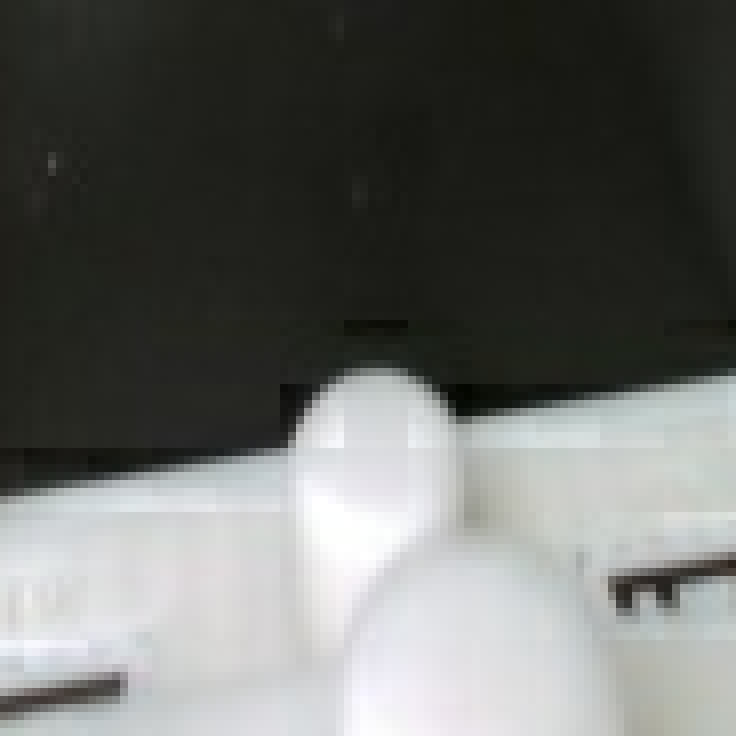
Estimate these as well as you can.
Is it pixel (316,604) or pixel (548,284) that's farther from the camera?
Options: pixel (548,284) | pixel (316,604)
pixel (548,284)
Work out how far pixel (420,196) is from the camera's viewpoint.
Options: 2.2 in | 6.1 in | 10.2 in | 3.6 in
6.1 in
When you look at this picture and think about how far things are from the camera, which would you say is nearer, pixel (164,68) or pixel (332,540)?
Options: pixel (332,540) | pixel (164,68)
pixel (332,540)
